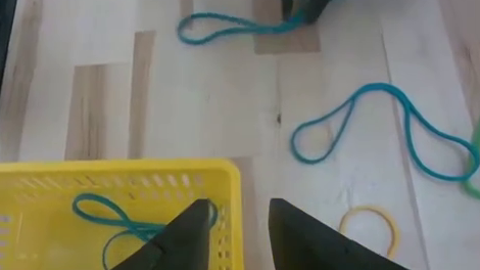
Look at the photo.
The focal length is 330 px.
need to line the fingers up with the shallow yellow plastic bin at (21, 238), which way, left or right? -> Left.
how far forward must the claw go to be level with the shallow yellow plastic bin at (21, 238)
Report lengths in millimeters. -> Roughly 75mm.
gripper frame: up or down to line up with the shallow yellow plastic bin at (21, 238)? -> Down.
